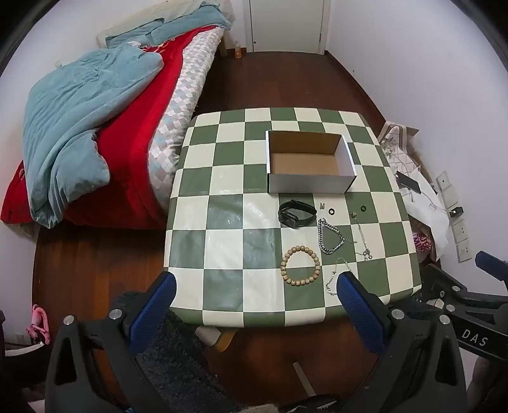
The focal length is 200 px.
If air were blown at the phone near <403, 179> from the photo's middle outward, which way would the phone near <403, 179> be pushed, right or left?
right
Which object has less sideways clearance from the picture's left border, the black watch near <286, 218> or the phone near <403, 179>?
the black watch
